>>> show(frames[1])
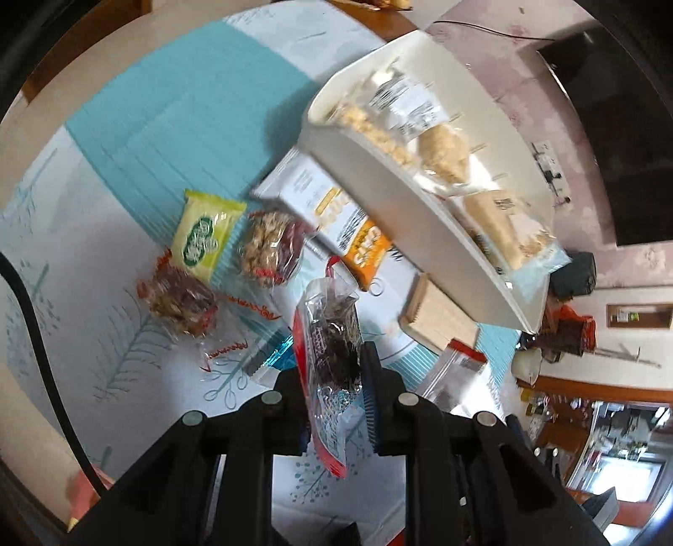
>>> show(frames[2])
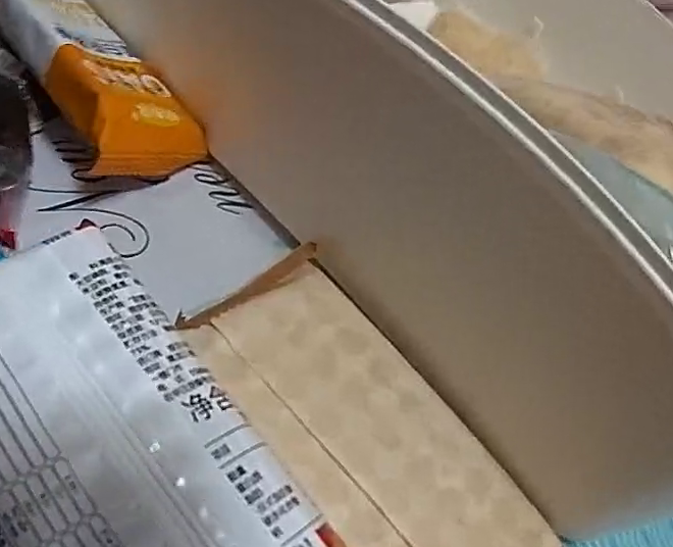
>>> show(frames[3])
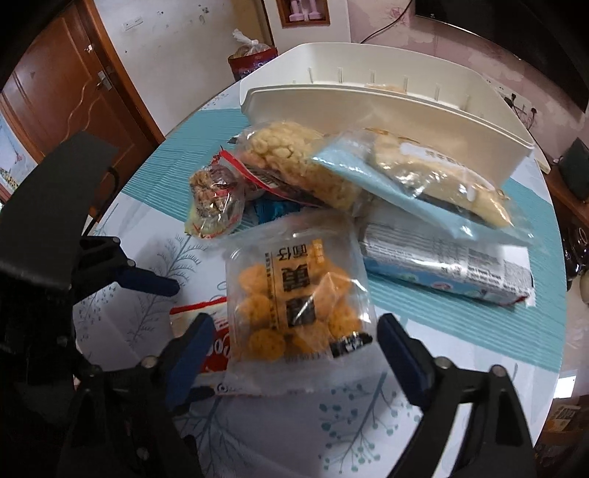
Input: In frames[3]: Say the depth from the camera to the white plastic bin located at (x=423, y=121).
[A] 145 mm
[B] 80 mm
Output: A
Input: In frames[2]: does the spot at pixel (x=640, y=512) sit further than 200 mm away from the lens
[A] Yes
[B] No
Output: B
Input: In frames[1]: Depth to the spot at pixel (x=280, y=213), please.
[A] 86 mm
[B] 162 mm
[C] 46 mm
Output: B
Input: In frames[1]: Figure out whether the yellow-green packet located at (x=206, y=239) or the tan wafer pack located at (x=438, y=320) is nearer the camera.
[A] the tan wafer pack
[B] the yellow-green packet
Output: B
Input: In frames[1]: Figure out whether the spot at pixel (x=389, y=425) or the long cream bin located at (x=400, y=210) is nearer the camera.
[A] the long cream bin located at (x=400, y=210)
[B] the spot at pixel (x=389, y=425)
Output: B
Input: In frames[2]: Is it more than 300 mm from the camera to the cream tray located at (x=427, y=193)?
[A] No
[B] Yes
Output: A
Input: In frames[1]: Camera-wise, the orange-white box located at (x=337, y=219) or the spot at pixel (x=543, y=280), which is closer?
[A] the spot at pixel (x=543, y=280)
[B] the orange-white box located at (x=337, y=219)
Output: B
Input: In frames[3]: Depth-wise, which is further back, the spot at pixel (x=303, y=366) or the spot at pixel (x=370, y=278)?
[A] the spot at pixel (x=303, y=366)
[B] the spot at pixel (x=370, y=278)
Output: B
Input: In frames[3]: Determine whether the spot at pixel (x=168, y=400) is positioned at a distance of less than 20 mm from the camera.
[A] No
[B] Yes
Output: A
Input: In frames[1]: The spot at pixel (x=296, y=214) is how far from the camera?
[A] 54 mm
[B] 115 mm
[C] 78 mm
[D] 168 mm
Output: D
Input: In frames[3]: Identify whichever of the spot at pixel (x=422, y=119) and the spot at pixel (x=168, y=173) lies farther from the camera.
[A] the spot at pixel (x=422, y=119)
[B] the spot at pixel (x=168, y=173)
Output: B
